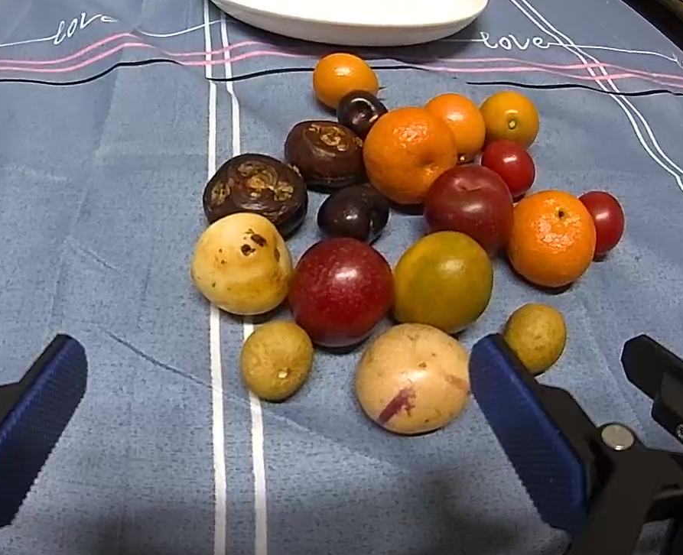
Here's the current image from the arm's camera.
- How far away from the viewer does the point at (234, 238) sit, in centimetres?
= 16.4
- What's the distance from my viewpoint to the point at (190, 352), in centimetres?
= 17.0
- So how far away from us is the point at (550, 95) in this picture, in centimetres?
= 30.1
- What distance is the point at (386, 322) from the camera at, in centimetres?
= 18.9
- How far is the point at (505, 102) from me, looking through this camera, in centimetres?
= 23.7
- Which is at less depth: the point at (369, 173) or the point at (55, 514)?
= point at (55, 514)
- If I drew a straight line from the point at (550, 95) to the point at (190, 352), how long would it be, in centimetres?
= 29.4
